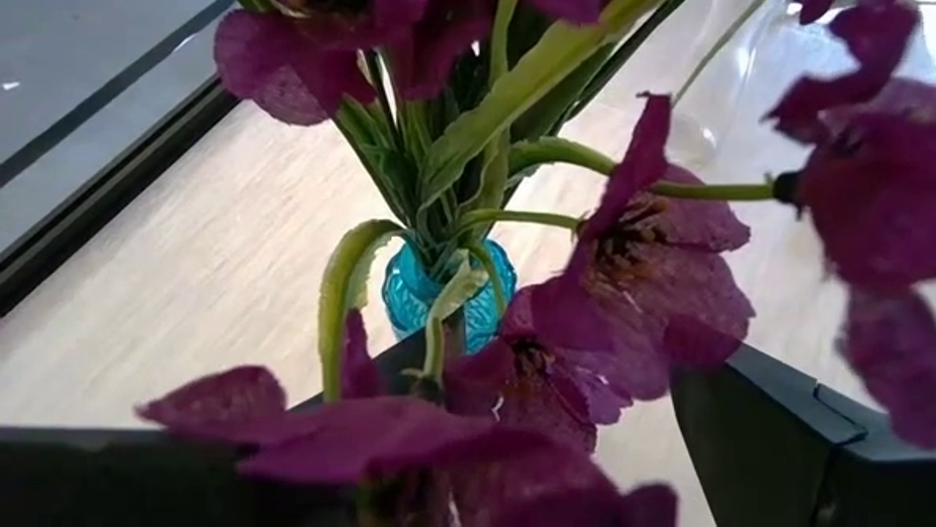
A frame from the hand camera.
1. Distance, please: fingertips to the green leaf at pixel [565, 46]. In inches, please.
The gap is 2.3 inches.
